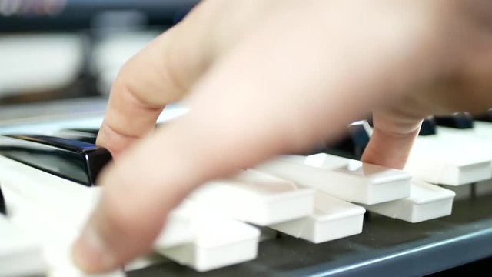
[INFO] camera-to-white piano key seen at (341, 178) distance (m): 0.46
